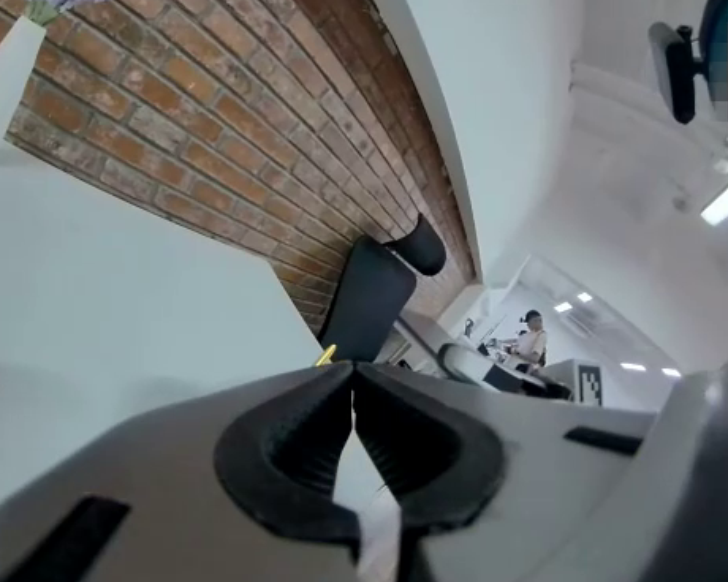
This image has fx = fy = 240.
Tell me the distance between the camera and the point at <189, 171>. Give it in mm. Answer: Roughly 394 mm.
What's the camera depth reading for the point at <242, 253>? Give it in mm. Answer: It's about 609 mm away.
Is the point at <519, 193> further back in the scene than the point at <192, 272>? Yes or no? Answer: yes
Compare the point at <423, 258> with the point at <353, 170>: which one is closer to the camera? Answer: The point at <353, 170> is nearer.
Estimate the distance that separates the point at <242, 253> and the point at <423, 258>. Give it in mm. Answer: About 653 mm.
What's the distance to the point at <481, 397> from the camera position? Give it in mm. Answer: That's 80 mm.
